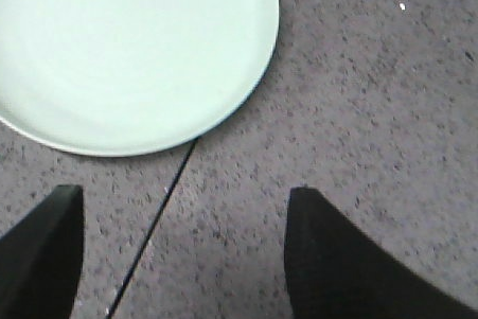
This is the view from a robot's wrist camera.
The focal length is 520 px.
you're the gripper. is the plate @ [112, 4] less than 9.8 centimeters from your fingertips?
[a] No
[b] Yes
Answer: [a]
